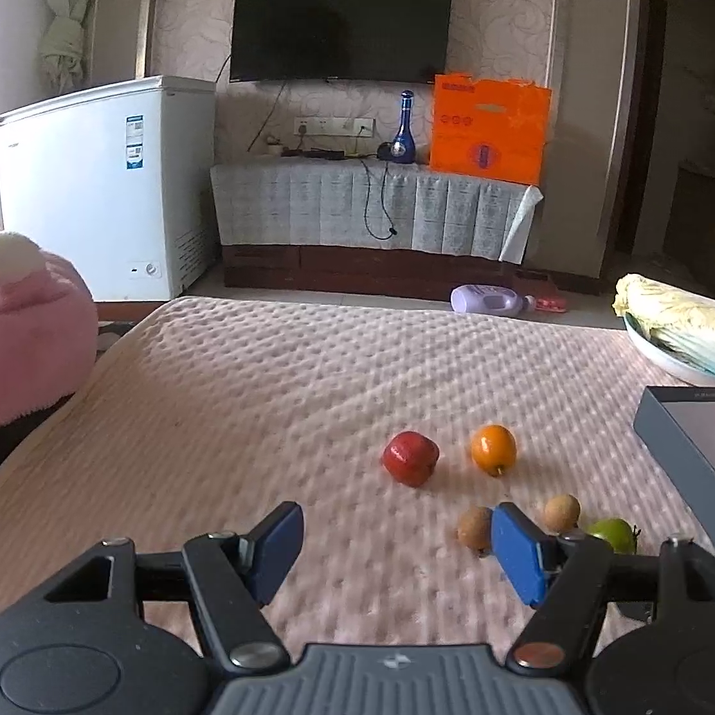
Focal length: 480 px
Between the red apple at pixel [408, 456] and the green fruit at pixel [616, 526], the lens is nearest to the green fruit.
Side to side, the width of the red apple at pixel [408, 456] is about 1.3 inches.
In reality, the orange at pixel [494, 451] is 1.3 inches wide.
